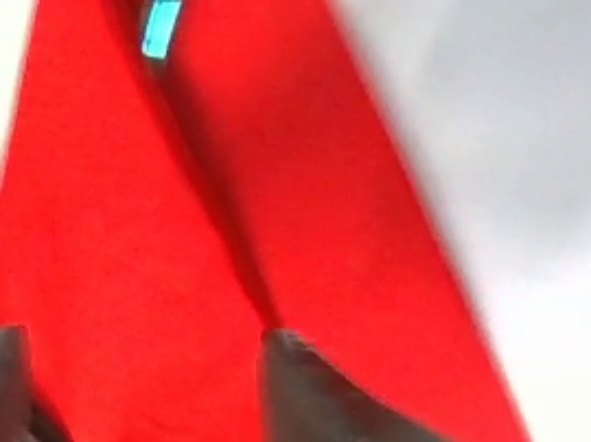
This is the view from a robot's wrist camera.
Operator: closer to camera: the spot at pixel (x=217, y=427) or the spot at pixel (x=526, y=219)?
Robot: spot at pixel (x=526, y=219)
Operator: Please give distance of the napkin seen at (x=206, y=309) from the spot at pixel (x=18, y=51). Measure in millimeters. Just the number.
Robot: 76
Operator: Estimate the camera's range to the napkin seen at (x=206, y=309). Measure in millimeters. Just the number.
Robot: 205
